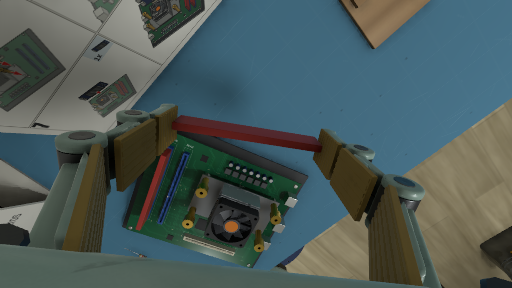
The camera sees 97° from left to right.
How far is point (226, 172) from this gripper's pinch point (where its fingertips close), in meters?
0.153

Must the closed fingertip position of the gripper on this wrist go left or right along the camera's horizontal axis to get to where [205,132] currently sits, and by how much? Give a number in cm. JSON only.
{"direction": "left", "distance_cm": 3.7}

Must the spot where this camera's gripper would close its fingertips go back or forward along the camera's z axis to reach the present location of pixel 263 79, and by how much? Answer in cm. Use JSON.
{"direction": "forward", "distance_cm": 12.1}

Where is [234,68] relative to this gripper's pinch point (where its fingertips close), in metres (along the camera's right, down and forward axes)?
(-0.023, -0.100, 0.114)

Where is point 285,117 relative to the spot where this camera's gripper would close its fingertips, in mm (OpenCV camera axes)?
(51, -35, 142)

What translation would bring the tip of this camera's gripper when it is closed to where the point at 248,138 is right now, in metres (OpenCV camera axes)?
(0.000, 0.000, -0.002)

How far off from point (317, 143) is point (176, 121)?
126 mm

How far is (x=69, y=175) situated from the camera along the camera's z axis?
3.78 inches

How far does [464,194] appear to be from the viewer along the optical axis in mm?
1369

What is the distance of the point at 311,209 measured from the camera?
15.88 inches

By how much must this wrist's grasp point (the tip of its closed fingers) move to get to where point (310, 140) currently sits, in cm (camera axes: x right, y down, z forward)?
(5.7, 0.1, 1.1)

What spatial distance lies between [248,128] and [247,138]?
1.7 cm

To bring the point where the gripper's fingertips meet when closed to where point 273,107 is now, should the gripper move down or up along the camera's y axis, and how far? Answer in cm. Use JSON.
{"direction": "up", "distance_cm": 4.9}

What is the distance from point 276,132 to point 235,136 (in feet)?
0.138

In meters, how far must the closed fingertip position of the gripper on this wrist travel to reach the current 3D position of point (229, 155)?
0.143

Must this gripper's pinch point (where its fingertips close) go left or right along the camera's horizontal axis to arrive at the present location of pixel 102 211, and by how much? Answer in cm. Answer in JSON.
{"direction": "left", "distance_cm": 6.1}

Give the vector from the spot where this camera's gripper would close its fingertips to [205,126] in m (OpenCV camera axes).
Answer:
(-0.037, -0.010, -0.004)

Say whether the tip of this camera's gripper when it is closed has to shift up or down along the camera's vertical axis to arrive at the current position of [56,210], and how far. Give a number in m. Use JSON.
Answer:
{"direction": "down", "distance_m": 0.027}

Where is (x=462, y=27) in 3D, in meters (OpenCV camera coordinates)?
(0.278, -0.157, 0.304)

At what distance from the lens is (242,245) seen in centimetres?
32.3
